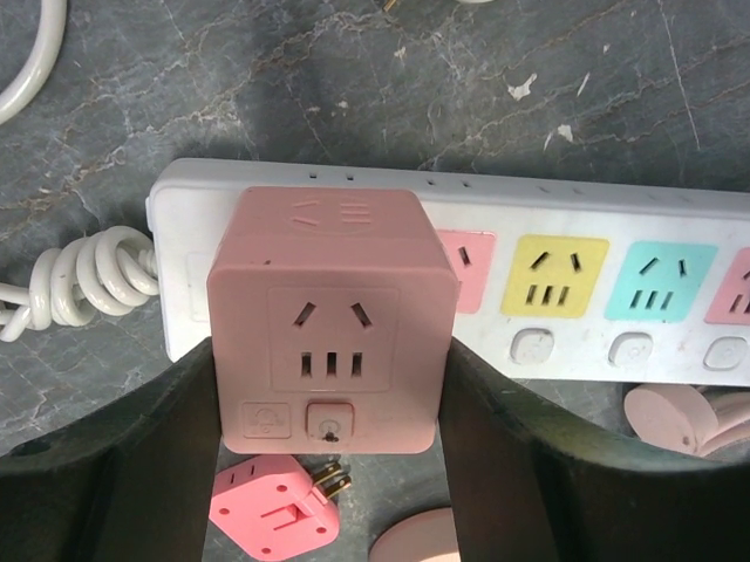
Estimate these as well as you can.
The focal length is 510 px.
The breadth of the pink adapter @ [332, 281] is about 5.7 cm.
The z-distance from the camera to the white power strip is 20.3 cm.
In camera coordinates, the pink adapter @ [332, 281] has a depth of 11.5 cm.
